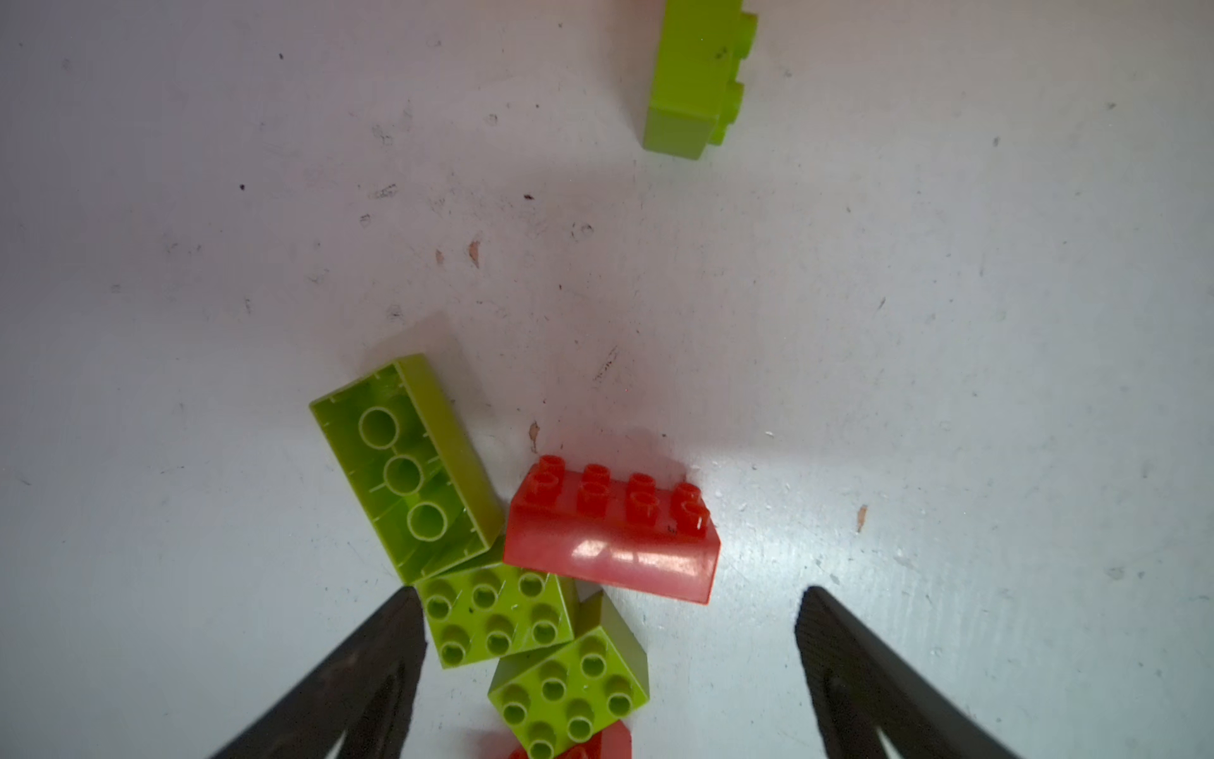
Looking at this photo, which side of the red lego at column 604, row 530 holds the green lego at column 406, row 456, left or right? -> Left
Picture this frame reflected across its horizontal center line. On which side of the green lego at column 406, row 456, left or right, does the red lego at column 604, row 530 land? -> Right
